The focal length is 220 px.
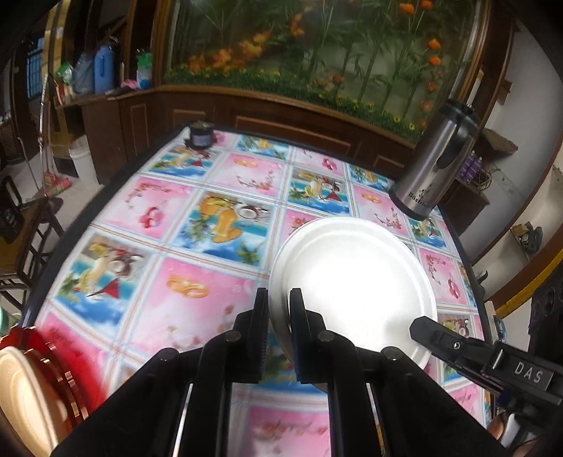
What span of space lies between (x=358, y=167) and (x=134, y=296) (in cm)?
57.5

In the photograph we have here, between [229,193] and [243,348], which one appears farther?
[229,193]

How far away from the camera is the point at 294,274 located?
137mm

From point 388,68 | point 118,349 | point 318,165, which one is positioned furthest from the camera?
point 388,68

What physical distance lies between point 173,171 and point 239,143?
0.186m

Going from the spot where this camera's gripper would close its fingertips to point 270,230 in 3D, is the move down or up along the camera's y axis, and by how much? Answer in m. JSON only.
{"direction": "up", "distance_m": 0.046}

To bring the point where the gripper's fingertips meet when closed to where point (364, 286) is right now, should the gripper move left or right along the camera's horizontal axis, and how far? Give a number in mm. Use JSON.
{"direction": "right", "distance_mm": 68}

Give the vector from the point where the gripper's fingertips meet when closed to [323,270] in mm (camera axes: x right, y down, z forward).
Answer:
(33, -11, 24)

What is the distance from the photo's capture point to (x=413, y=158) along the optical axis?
40.9 centimetres

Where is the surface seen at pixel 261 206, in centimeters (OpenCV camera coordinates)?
(-2.8, -5.2, 35.6)

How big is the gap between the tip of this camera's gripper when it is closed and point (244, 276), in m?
0.144

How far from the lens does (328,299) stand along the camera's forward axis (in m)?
0.150

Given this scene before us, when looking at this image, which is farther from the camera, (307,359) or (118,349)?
(118,349)

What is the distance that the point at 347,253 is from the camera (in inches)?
6.45

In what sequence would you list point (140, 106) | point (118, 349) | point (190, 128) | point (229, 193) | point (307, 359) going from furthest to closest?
point (140, 106) > point (190, 128) > point (229, 193) > point (118, 349) > point (307, 359)

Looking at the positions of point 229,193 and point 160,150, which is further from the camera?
point 160,150

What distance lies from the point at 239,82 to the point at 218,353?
4.149 ft

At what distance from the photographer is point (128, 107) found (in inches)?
34.77

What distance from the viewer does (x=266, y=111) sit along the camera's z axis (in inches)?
40.46

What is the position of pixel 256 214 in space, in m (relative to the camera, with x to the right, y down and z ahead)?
(-0.036, -0.038, 0.343)

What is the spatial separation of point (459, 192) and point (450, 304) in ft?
3.916

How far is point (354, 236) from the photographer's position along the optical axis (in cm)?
16.4

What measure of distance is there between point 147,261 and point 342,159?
51.8cm

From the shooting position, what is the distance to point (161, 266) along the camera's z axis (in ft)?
0.807

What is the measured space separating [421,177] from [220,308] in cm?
47.0

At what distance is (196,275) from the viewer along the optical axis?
0.828 ft

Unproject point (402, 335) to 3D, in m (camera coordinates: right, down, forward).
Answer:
(0.090, 0.071, 0.127)
